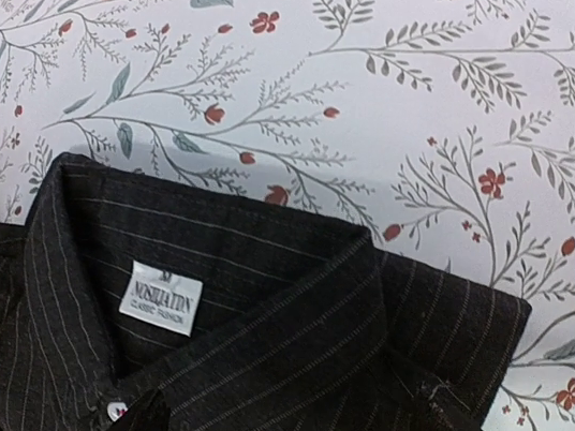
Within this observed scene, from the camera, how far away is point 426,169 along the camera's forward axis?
0.15 meters

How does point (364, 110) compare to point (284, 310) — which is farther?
point (364, 110)

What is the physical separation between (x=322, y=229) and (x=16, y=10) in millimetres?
377

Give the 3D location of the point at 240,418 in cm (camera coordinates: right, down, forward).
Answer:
(-1.5, 6.6, 10.5)

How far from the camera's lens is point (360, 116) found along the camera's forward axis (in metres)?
0.16

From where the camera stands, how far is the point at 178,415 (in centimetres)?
10.5

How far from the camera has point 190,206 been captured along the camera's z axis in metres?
0.13

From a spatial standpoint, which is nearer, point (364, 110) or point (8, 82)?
point (364, 110)

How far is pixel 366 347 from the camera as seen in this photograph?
4.46 inches

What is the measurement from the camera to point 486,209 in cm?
14.2

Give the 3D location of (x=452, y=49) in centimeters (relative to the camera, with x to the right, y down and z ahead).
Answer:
(8.2, -8.2, 15.7)

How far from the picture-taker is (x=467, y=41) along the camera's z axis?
0.16 meters

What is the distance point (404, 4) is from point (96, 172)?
17.5 centimetres

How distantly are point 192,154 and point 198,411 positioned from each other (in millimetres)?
118

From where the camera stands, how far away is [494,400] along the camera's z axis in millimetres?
126

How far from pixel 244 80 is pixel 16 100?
0.20 metres

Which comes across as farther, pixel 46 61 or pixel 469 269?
pixel 46 61

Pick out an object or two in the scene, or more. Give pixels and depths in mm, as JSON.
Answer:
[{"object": "collar", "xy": [293, 318], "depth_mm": 108}]
